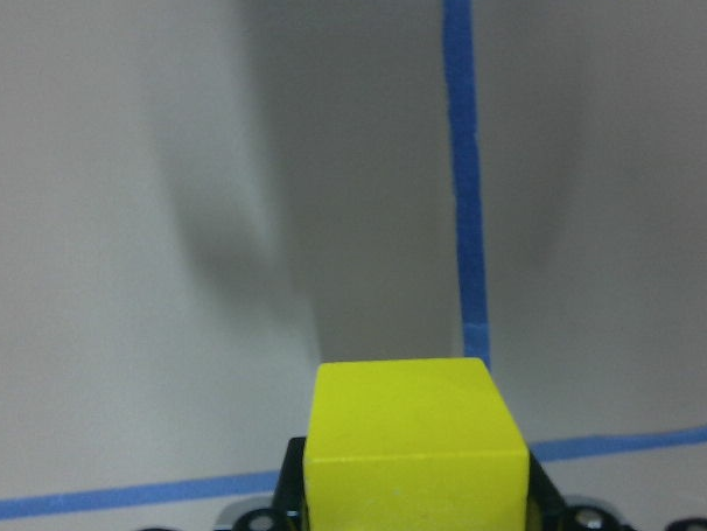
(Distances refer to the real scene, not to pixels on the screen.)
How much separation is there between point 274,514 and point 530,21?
166 millimetres

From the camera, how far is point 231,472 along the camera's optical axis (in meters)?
0.225

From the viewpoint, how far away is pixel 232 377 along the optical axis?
0.213 m

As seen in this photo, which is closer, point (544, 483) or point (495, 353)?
point (544, 483)

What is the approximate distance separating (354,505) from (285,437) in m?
0.105

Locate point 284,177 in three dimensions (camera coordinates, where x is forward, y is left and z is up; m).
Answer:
(0.193, 0.025, 0.031)

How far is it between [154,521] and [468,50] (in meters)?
0.225

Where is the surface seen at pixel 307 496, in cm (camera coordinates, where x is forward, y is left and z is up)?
(12.2, 1.0, -5.2)

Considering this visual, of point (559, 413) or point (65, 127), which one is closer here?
point (65, 127)

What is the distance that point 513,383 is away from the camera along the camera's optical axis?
8.39 inches

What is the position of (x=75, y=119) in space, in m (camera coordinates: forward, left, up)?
(0.188, 0.096, 0.050)

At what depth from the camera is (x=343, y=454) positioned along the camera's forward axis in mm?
121

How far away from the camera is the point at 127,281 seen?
203 mm

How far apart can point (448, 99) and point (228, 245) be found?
94 millimetres

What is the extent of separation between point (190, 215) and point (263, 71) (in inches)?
2.22

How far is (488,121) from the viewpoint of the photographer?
18.7 cm

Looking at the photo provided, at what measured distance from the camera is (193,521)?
0.758 ft

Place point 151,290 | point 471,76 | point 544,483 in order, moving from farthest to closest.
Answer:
point 151,290, point 471,76, point 544,483

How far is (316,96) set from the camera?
18.6 cm

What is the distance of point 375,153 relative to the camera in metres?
0.190

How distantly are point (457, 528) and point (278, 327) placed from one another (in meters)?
0.107

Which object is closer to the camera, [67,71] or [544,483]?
[544,483]

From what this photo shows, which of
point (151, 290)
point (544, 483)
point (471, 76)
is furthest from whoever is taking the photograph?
point (151, 290)
